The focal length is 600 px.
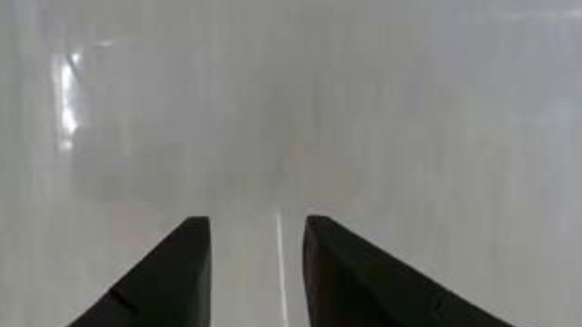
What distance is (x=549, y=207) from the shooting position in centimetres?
28.6

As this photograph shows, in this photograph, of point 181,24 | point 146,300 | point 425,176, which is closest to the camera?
point 146,300

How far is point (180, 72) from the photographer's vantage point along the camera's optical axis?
250 millimetres

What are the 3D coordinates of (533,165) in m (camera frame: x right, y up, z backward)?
(0.106, -0.001, -0.282)

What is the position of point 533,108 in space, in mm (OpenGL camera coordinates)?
(105, 25, -280)

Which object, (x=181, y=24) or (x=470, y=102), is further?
(x=470, y=102)

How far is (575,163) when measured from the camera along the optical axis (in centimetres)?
28.6

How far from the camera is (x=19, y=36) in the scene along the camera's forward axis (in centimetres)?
23.6

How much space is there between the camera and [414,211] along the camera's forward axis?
27.5 centimetres

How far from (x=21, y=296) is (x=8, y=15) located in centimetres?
11.9

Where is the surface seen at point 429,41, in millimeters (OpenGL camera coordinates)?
(59, 53, -268)

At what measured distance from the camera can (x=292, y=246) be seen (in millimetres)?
266

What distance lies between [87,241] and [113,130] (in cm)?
4.9

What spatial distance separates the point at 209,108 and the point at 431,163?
100 millimetres

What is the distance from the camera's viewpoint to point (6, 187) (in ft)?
0.790

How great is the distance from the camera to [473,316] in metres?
0.076

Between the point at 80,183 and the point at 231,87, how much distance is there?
7.6 cm

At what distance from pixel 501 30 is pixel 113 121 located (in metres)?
0.172

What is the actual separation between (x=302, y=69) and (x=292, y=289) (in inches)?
3.76

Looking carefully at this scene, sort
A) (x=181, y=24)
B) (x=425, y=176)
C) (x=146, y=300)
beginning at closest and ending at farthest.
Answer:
(x=146, y=300) → (x=181, y=24) → (x=425, y=176)

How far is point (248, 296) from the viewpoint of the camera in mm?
264

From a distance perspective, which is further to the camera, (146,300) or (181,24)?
(181,24)
